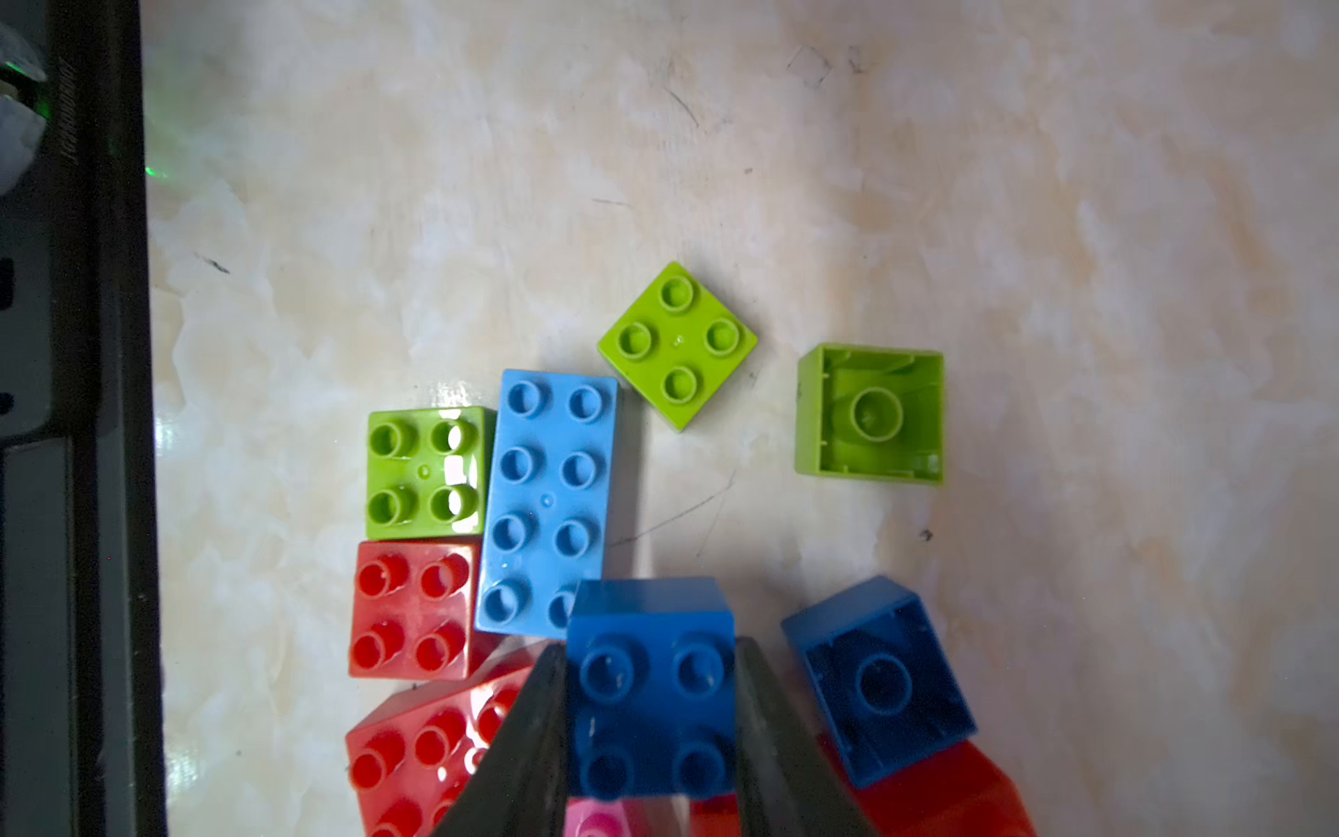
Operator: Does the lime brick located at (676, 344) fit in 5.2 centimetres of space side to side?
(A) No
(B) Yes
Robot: B
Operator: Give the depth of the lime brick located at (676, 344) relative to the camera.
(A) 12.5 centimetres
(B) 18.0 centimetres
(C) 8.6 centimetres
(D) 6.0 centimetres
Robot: A
